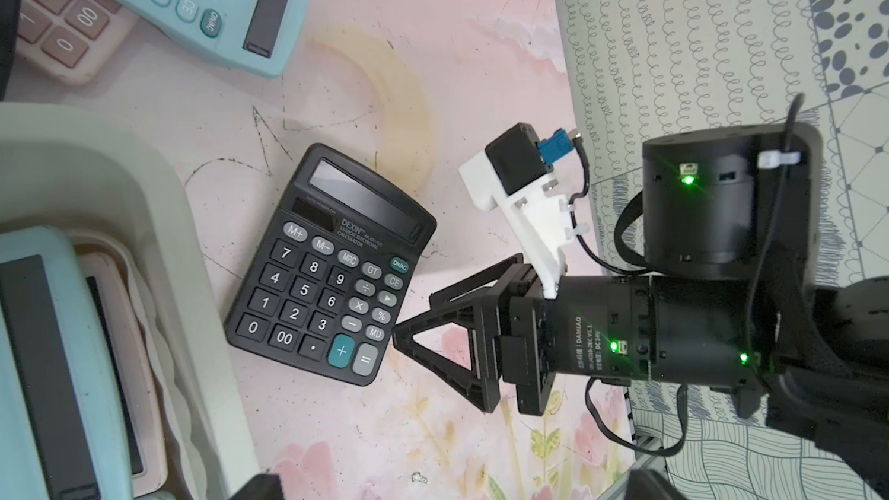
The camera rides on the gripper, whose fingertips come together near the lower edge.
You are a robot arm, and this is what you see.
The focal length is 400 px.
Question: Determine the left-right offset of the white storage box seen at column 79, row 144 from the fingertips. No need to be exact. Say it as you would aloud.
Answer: Left one hundred nineteen millimetres

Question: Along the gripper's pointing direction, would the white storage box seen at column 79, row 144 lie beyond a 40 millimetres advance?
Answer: Yes

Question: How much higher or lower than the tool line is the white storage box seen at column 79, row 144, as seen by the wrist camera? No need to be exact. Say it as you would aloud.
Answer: Up sixty-four millimetres

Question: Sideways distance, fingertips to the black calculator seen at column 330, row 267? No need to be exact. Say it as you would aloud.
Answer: Left ninety-four millimetres

